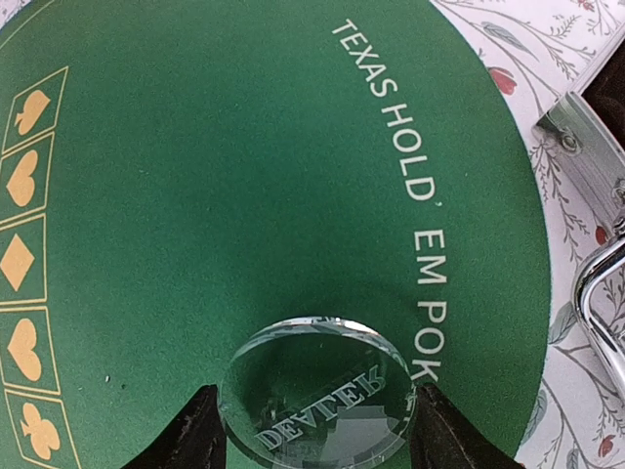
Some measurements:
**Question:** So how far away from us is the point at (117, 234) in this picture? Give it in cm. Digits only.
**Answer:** 12.0

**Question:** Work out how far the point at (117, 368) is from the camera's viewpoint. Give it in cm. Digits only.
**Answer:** 11.1

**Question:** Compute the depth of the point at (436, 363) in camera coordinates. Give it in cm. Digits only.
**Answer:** 10.2

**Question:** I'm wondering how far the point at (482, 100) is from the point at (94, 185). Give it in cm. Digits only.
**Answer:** 16.9

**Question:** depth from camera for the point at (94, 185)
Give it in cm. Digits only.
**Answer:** 12.5

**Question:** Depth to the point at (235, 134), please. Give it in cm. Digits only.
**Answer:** 12.1

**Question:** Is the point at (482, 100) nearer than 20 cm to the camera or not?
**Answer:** yes

